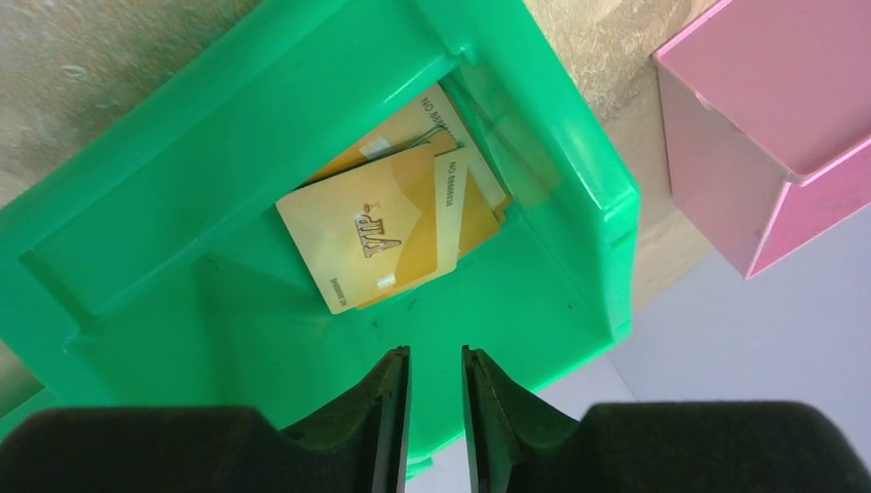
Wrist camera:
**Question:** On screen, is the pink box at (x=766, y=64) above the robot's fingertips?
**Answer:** Yes.

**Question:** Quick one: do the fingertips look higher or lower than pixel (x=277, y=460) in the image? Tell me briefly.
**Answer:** In the image, the fingertips appear higher than pixel (x=277, y=460).

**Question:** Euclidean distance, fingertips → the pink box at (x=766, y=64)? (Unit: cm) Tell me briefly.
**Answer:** I estimate 15.9cm.

